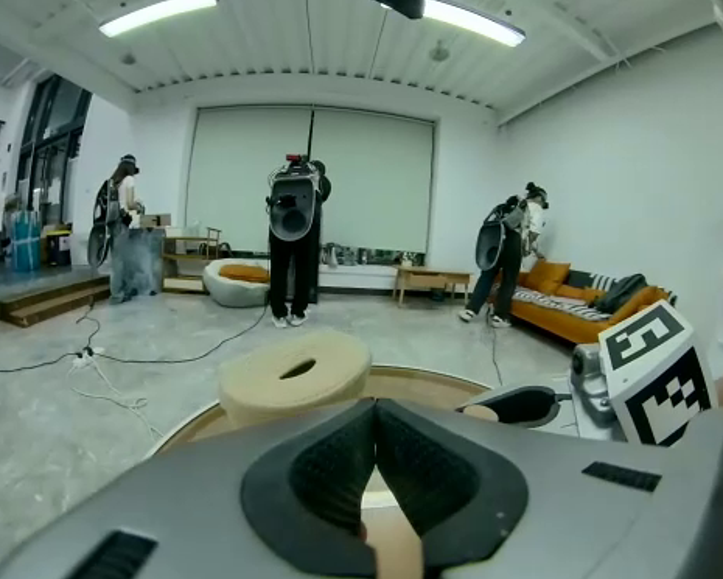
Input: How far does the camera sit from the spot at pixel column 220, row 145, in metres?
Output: 2.944 m
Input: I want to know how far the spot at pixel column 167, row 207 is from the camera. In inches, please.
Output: 114.9 in
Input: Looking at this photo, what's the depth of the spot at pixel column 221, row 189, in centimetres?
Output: 311.1 cm
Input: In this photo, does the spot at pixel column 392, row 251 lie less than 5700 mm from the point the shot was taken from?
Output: Yep
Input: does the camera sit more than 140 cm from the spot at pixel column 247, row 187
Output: Yep
